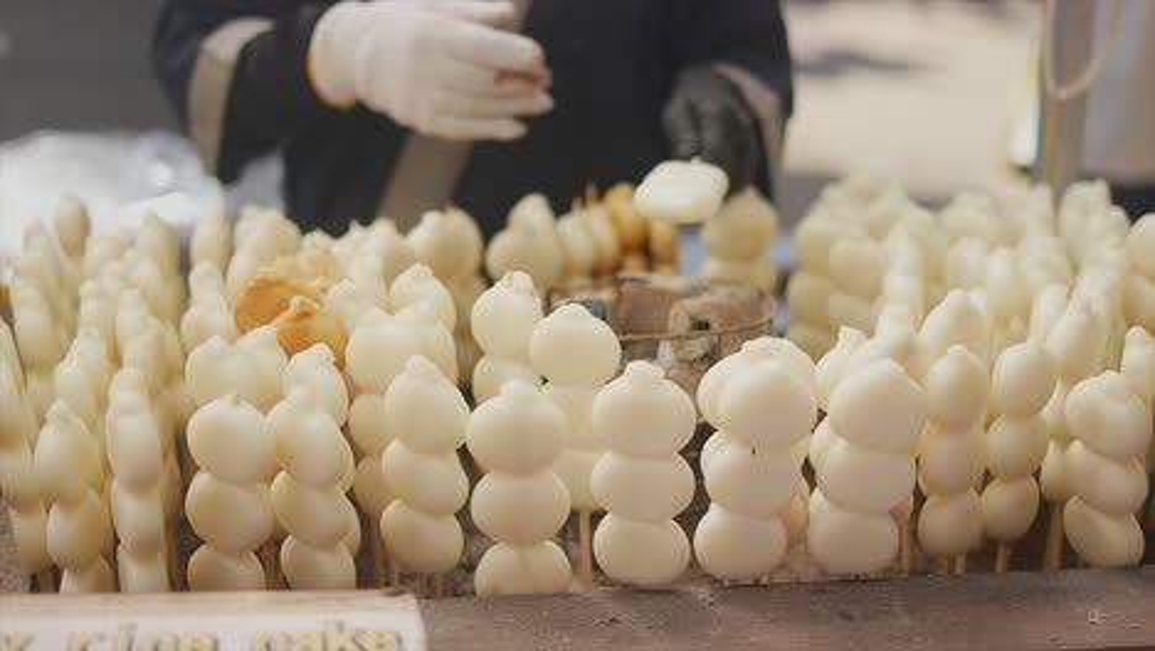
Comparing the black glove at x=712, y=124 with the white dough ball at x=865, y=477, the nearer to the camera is the white dough ball.
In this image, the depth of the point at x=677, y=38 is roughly 2.15 metres.
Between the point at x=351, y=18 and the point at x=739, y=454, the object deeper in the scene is the point at x=351, y=18.
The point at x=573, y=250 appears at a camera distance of 1.75 metres.
